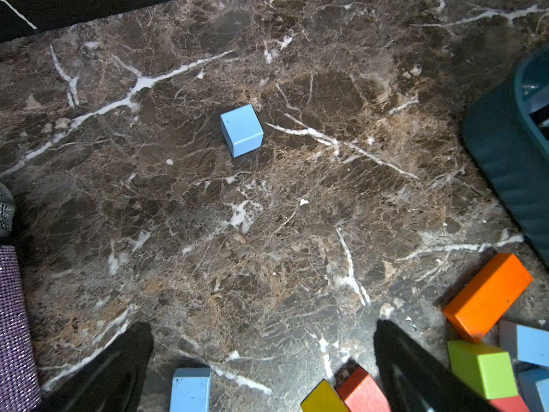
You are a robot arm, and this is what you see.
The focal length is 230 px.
Depth estimate for the blue bar at (190, 390), please. (in metres) Return JSON. Answer: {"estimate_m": 0.175}
Given the surface at (145, 117) and the surface at (390, 86), return the one farther from the camera. Return JSON. Answer: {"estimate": "surface at (390, 86)"}
Distance of the surface at (387, 237) from the lens? (in metres) Return JSON. Answer: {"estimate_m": 0.239}
Need depth of the surface at (35, 185) from the camera. (in metres) Return JSON. Answer: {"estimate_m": 0.192}
Can you tell how far the surface at (318, 63) is from the camera? (in metres) Return JSON. Answer: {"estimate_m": 0.263}
